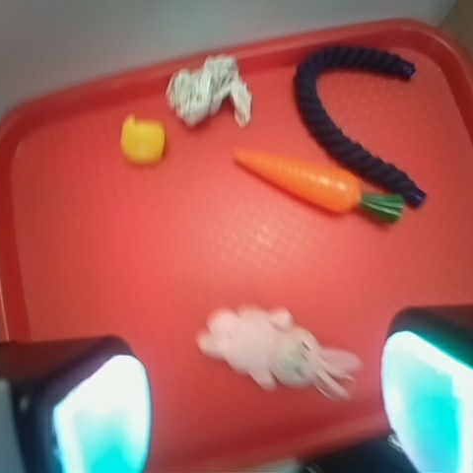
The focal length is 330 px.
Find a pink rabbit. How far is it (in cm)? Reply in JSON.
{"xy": [273, 353], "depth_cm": 20.3}
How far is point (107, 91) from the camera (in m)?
0.250
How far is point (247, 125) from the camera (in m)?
0.259
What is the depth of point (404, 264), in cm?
24.3
